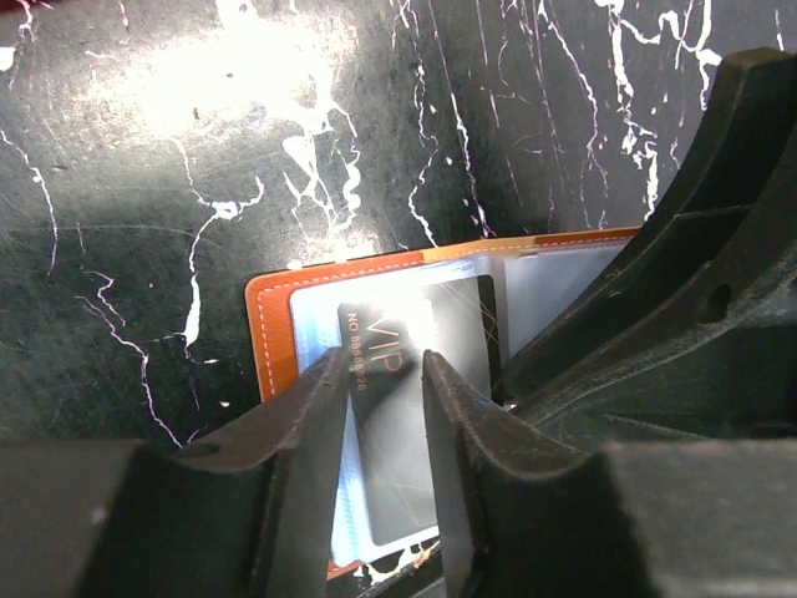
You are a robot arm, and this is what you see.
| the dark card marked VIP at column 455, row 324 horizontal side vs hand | Right |
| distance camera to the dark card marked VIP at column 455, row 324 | 17.0 centimeters |
